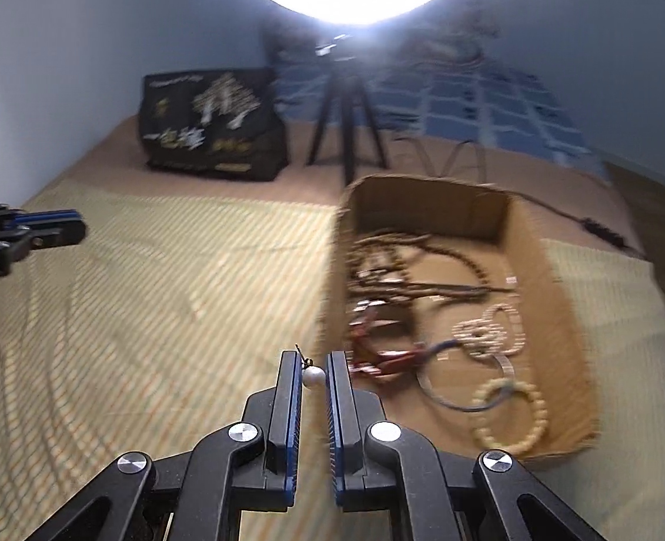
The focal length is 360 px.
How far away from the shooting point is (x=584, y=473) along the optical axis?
0.187 meters

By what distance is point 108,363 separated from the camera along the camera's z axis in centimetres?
26.3

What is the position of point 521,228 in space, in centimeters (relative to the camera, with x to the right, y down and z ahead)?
(18.1, -4.0, 31.2)

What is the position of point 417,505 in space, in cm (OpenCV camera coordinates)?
(1.5, 3.9, 5.0)

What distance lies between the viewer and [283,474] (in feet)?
0.214

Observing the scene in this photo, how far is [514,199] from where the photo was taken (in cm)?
32.7

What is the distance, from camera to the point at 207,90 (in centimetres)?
43.4

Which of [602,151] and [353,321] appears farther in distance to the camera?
[602,151]

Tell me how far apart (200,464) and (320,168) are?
1.561 feet

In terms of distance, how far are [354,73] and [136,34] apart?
0.603m

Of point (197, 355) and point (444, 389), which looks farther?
point (197, 355)

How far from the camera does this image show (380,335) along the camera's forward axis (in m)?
0.283

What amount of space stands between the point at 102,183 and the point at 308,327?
17.51 inches

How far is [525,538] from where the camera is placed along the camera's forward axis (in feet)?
0.129

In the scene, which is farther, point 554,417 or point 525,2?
point 525,2

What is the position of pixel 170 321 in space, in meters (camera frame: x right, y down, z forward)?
(-0.144, 0.046, 0.298)

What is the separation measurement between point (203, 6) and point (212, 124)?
64.7 cm

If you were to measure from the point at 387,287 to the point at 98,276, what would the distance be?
30.6cm

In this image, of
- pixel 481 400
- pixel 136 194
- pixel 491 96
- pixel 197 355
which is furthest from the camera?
pixel 491 96

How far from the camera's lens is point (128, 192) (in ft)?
1.534

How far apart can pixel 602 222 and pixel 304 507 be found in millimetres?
511

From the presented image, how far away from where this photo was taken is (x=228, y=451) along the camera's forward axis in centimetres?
6.6

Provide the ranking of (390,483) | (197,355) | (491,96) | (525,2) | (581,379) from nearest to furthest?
(390,483) → (581,379) → (197,355) → (491,96) → (525,2)
